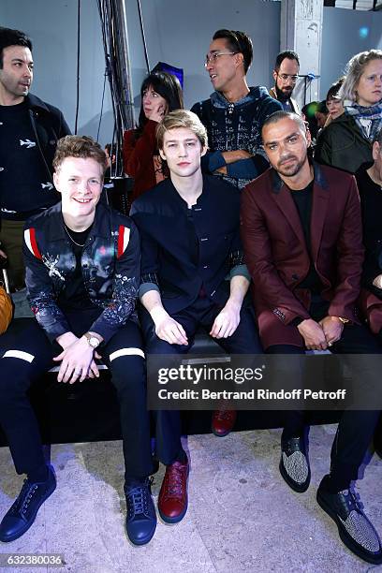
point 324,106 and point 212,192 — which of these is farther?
point 324,106

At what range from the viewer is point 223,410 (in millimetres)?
2412

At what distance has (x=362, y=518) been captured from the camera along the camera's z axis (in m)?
1.79

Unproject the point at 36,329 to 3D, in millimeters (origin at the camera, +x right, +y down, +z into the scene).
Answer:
(-733, 203, 2113)

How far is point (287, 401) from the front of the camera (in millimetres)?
2115

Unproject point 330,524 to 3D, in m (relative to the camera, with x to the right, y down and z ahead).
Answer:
(0.58, 0.99, 1.85)

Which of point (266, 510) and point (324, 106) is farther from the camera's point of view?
point (324, 106)

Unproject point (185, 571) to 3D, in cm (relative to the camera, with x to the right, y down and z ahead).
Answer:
(-2, 107, 166)

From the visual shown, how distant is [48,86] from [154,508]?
6182mm

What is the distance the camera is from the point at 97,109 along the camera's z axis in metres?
6.59

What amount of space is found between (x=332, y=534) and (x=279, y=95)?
4.07 m

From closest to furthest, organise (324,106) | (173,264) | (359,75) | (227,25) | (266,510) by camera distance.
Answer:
(266,510) → (173,264) → (359,75) → (324,106) → (227,25)

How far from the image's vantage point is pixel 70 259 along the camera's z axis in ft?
6.82

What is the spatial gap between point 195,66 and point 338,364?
20.4ft

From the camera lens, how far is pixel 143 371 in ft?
6.35

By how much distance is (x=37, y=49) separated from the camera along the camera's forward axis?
625 cm

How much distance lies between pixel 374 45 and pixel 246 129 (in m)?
7.36

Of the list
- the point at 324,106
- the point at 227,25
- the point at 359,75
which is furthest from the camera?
the point at 227,25

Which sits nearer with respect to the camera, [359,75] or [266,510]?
[266,510]

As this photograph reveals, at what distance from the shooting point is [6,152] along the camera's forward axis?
266cm

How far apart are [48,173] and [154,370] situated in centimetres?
148

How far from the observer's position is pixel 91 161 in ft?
6.67

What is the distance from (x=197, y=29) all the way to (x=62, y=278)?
6.24m
